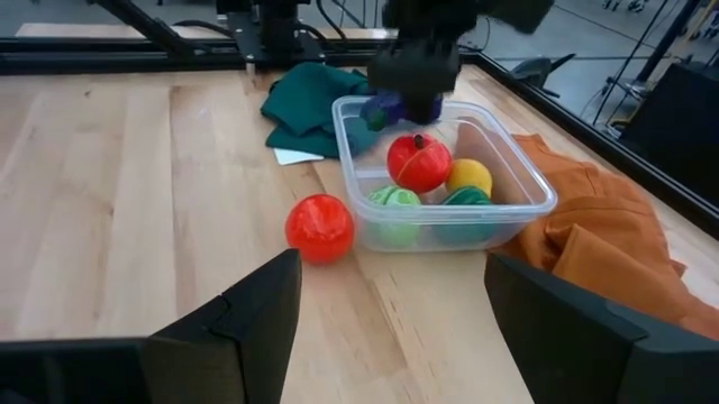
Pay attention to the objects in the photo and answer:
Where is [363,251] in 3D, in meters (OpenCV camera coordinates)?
(0.005, 0.039, 0.312)

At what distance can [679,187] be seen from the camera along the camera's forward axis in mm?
427

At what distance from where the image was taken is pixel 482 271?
0.315 metres

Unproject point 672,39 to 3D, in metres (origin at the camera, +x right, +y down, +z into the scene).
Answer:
(2.415, -1.273, 2.791)

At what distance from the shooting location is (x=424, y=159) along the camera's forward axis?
1.068 feet

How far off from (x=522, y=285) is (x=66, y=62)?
57.9 cm

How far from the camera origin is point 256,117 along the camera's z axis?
44.6cm

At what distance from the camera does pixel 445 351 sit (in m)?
0.255

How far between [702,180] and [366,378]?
2505mm

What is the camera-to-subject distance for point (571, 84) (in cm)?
297.9

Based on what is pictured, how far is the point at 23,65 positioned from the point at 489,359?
1.963ft

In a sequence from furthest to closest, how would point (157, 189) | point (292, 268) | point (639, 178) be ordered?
point (639, 178) > point (157, 189) > point (292, 268)

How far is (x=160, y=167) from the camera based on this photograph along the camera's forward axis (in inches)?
14.05

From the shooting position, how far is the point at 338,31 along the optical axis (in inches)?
24.29

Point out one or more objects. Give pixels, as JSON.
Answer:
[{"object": "clear tupperware", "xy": [511, 191]}]

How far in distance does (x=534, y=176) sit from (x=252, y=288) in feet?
0.956

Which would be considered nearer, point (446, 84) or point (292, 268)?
point (292, 268)

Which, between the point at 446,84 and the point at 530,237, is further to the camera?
the point at 530,237
